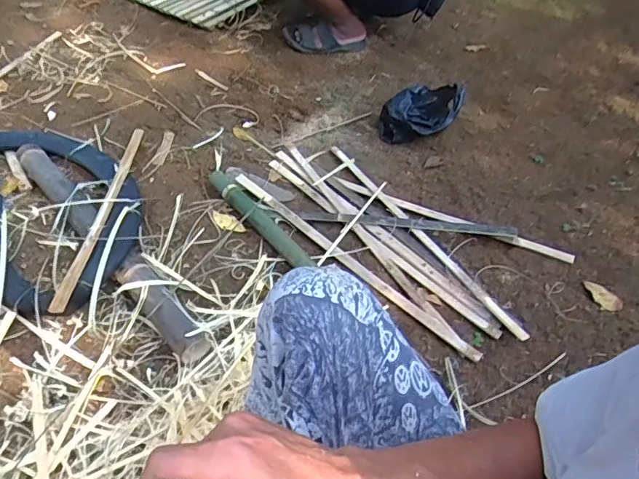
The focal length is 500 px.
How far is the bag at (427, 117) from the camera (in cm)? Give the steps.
Edge pixels: (377, 124), (464, 98)
Physical size ≈ 26.1 cm
Size in pixels = √((464 - 377)² + (124 - 98)²) = 91 px
Distance from the camera = focal length · physical size / size in pixels = 500 · 26.1 / 91 = 143.4 cm
